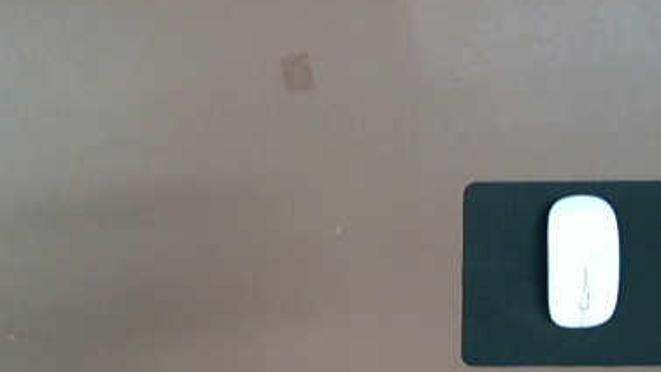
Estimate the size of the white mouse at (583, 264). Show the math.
Real span: about 11.3 cm
Edge pixels: (583, 195), (583, 327)
Span in the image = 327 - 195 = 132 px
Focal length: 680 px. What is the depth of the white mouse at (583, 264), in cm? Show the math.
Depth = focal length * real span / span in the image = 680 * 11.3 / 132 = 58.2 cm
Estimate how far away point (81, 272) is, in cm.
59.7
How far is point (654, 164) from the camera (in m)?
0.568
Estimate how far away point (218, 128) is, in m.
0.577
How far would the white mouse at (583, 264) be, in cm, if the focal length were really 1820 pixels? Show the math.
Depth = focal length * real span / span in the image = 1820 * 11.3 / 132 = 155.8 cm
